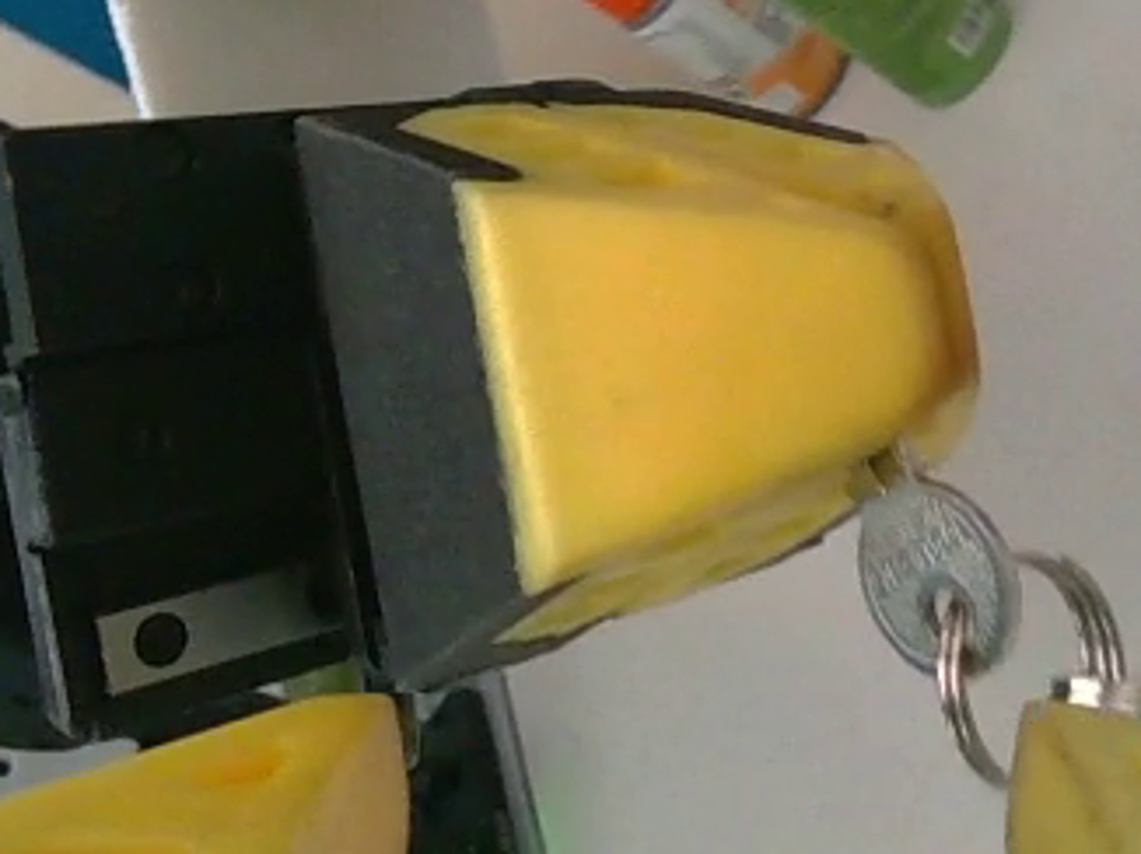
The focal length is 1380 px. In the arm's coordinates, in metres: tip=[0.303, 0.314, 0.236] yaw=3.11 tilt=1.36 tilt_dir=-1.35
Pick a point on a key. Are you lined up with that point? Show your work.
Key: pixel (929, 575)
Spot straight below the gripper: below the picture
Error right in the picture ≈ 0.004 m
Error up in the picture ≈ 0.022 m
Picture right, in the arm's axes = (cos(yaw), sin(yaw)) = (cos(3.11), sin(3.11)) = (-1.000, 0.032)
Picture up, in the arm's axes = (-sin(yaw), cos(yaw)) = (-0.032, -1.000)
Move = error right × picture right + error up × picture up = 0.004 × (-1.000, 0.032) + 0.022 × (-0.032, -1.000) = (-0.005, -0.022) m
New position = tip + move = (0.303, 0.314) + (-0.005, -0.022) = (0.298, 0.292) m
Length of the move = √((-0.005)² + (-0.022)²) = 0.023 m
Lined up (within 0.02 m)? 0.023 ≥ 0.02, so no
